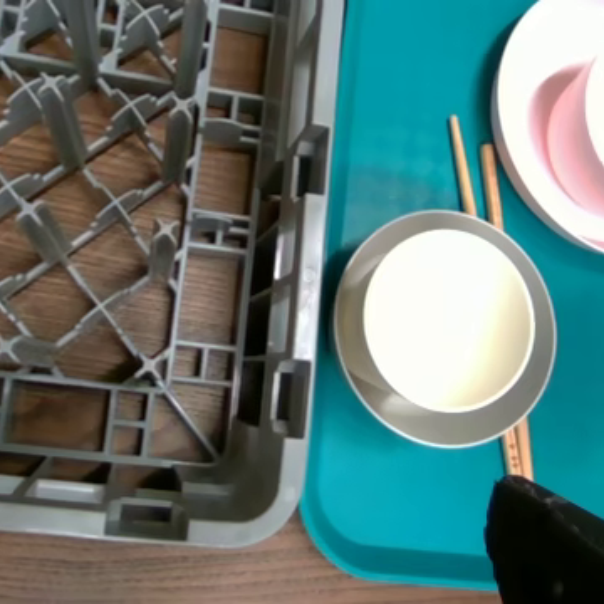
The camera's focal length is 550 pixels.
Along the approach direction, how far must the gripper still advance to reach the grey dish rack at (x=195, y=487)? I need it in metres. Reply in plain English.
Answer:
About 0.109 m along the axis.
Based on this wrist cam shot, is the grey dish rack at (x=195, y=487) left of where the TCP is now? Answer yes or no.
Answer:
Yes.
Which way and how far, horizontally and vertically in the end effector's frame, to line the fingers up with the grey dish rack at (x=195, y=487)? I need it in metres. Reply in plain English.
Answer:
Move the gripper 0.015 m to the left and 0.105 m down.
